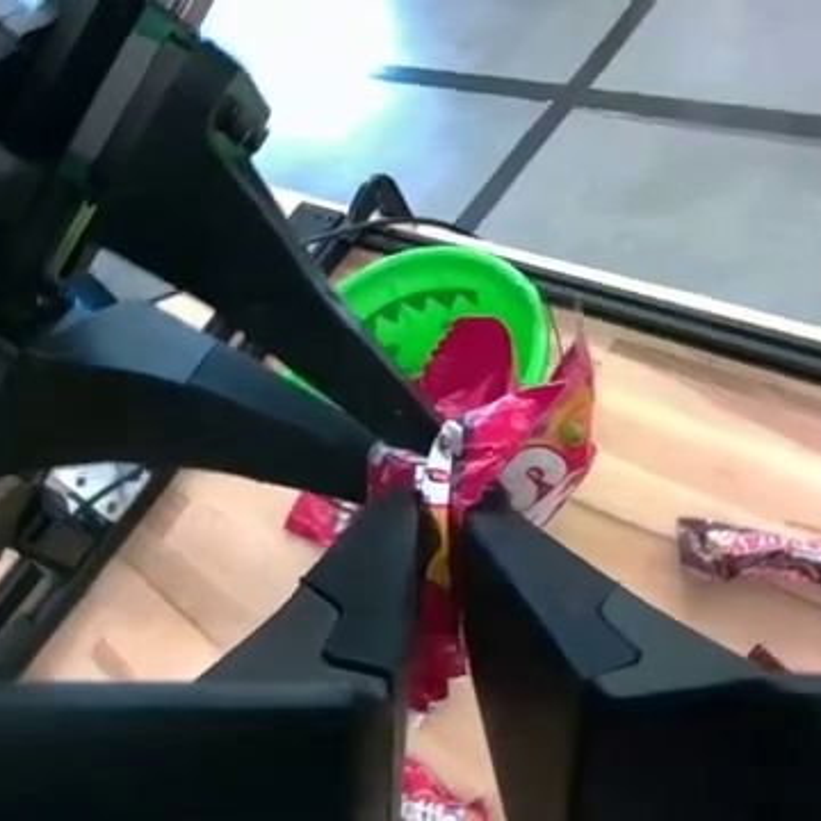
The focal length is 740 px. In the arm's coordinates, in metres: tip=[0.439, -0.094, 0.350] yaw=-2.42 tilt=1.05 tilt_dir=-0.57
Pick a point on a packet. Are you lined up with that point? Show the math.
Packet: pixel (532, 445)
Going straight down, the gripper lands at: (714, 819)
Error right in the image: about 0.013 m (measured in the arm's xy plane; from this camera angle, the point appears left of the landing spot)
Error up in the image: about 0.014 m
Image right, in the arm's axes = (cos(yaw), sin(yaw)) = (cos(-2.42), sin(-2.42)) = (-0.751, -0.661)
Image up, in the arm's axes = (-sin(yaw), cos(yaw)) = (0.661, -0.751)
Move = error right * image right + error up * image up = 0.013 * (-0.751, -0.661) + 0.014 * (0.661, -0.751) = (-0.001, -0.019) m
Target = tip + move = (0.439, -0.094) + (-0.001, -0.019) = (0.438, -0.113) m
Distance to move = sqrt((-0.001)^2 + (-0.019)^2) = 0.019 m
Lined up (within 0.02 m)? 0.019 < 0.02, so yes
